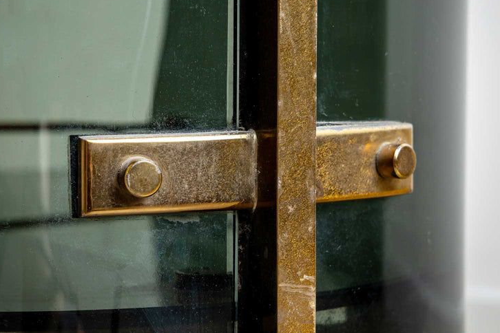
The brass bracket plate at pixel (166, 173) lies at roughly 43.5 cm from the camera.
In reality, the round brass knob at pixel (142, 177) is 1.8 cm wide.
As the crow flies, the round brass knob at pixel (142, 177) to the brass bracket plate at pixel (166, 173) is 1.3 cm.
